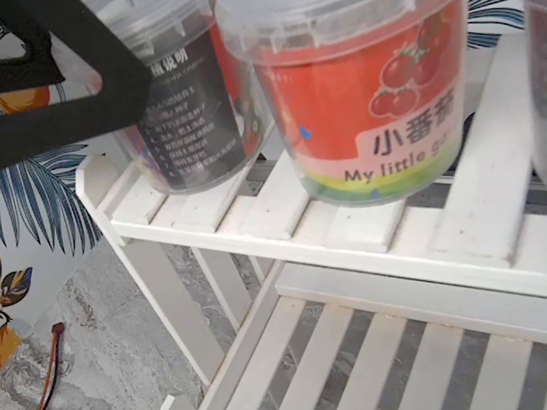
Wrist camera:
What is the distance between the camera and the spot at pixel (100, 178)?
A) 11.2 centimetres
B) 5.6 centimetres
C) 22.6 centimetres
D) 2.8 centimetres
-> C
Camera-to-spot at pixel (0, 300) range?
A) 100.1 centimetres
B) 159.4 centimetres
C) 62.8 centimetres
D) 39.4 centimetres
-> C
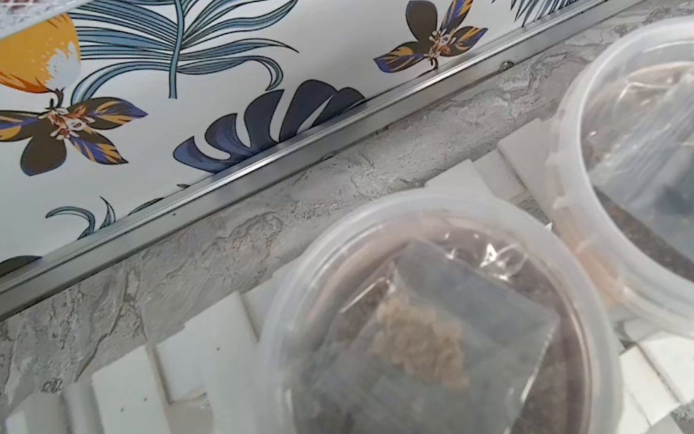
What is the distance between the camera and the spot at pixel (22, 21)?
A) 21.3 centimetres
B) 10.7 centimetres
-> A
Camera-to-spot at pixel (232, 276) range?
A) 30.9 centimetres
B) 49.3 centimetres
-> B
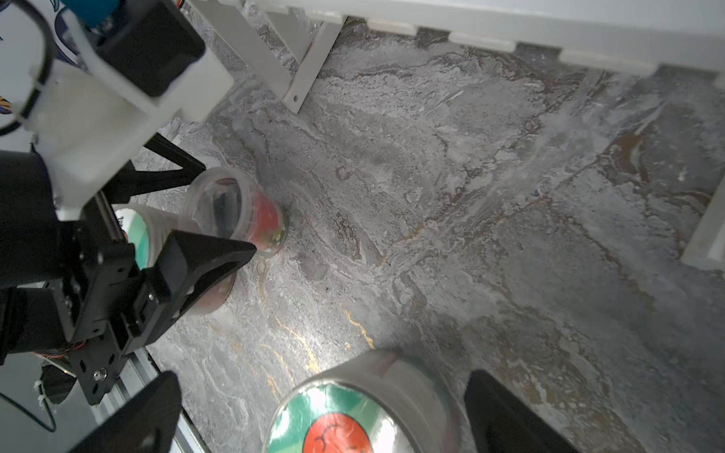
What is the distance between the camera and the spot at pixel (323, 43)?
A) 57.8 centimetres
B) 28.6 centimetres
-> B
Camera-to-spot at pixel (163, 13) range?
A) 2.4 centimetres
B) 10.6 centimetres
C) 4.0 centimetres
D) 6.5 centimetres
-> B
